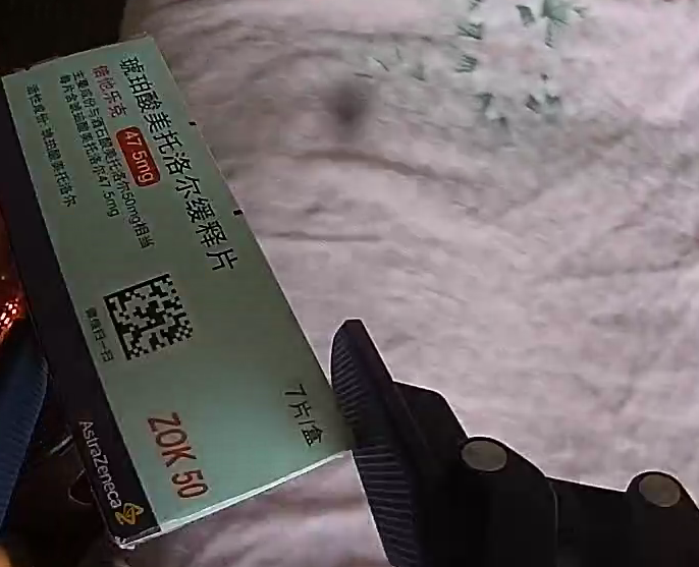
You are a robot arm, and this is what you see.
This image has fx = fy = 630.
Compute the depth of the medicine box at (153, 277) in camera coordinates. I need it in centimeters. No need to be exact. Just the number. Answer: 11
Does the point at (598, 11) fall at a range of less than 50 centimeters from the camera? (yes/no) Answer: Yes
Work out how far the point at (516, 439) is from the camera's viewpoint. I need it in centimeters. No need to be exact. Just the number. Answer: 18
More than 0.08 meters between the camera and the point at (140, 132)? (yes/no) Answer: Yes
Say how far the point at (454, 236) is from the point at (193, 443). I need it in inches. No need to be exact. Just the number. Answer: 5
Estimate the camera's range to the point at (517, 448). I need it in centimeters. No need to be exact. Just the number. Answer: 18
